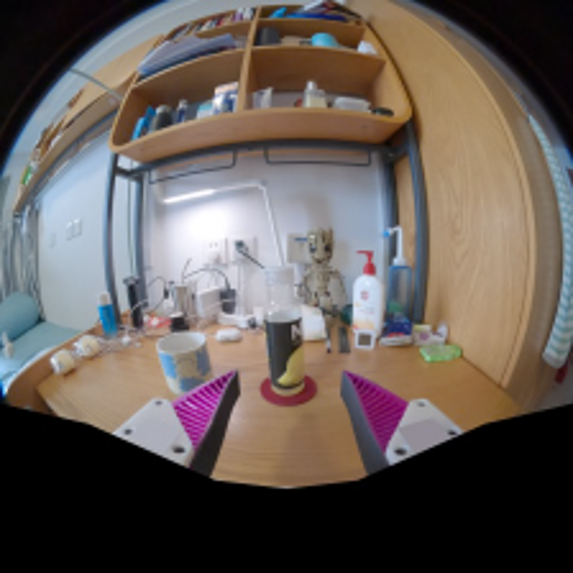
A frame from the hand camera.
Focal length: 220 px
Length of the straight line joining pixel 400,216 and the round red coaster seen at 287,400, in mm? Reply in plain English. The straight-line distance between pixel 400,216 and the round red coaster seen at 287,400 is 610 mm.
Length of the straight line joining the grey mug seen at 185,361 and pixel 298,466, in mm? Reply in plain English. The straight-line distance between the grey mug seen at 185,361 and pixel 298,466 is 204 mm.
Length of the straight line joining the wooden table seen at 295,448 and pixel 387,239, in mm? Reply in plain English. The straight-line distance between the wooden table seen at 295,448 and pixel 387,239 is 626 mm.
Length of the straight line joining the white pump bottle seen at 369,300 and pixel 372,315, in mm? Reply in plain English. The straight-line distance between the white pump bottle seen at 369,300 and pixel 372,315 is 36 mm.
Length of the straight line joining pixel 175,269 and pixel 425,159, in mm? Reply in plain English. The straight-line distance between pixel 175,269 and pixel 425,159 is 838 mm.
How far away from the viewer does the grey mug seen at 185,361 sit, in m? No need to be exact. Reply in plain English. Looking through the camera, the grey mug seen at 185,361 is about 0.28 m away.
